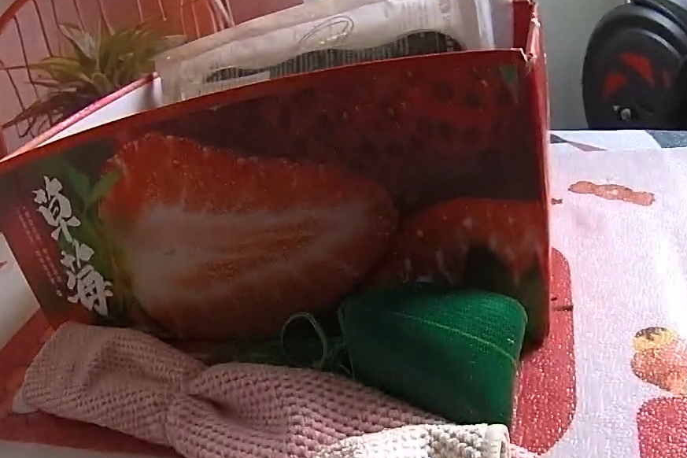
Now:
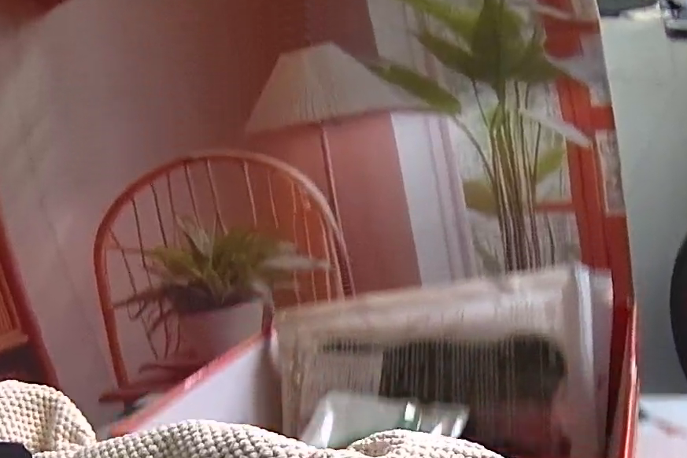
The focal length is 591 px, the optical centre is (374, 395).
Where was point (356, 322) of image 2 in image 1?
[240, 50]
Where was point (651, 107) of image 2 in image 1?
out of view
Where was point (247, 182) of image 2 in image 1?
out of view
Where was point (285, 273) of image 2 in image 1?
hidden
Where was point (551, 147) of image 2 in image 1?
out of view
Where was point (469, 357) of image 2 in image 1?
[360, 59]
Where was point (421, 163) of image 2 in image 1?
out of view
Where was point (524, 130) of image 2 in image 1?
out of view
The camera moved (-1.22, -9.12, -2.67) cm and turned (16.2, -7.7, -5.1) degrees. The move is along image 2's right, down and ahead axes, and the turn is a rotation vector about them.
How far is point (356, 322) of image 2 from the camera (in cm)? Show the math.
Same point in image 1: (240, 50)
Lens distortion: too large to triangulate
Depth ≈ 47.7 cm
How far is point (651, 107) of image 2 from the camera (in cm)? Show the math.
Same point in image 1: out of view, so can't triangulate
Depth ≈ 117.4 cm
